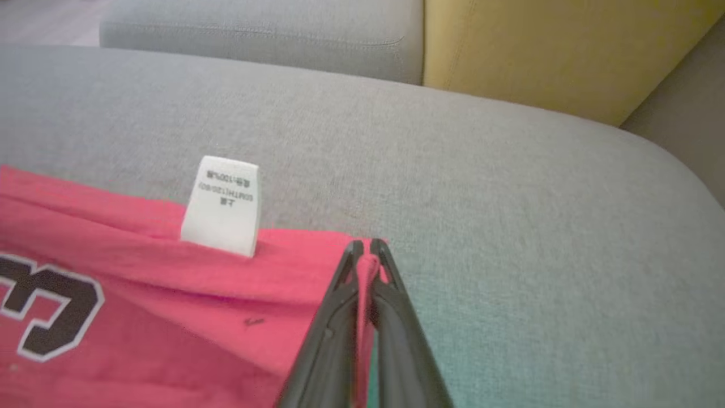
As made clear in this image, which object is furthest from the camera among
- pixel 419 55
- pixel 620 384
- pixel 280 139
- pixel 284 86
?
pixel 419 55

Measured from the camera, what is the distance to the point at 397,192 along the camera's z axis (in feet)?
0.634

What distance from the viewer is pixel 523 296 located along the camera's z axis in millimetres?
160

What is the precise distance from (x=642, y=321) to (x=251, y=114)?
0.307 meters

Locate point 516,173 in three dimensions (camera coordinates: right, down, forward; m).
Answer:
(0.120, -0.041, 0.217)

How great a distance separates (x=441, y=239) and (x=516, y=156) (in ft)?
0.384

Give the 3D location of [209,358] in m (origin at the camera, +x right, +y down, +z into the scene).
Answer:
(-0.069, 0.059, 0.124)

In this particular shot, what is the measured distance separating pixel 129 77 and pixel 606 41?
1.694 ft

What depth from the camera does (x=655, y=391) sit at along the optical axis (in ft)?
0.453

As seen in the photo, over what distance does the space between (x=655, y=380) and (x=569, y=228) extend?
97mm

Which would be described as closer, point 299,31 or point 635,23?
point 635,23

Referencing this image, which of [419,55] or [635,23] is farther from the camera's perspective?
[419,55]

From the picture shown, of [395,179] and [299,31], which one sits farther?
[299,31]

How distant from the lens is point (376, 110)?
0.251m

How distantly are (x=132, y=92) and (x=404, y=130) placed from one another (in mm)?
245

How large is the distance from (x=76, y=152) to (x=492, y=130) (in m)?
0.332

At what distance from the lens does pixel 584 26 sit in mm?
302

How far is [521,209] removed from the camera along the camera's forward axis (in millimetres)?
196

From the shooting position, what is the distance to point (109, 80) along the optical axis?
25.4cm

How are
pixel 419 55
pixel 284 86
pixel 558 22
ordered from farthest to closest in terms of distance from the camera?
pixel 419 55 > pixel 558 22 > pixel 284 86

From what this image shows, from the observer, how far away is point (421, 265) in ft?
0.541

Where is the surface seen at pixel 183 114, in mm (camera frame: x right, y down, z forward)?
(-148, -92, 226)

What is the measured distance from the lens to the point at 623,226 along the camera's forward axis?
0.197m
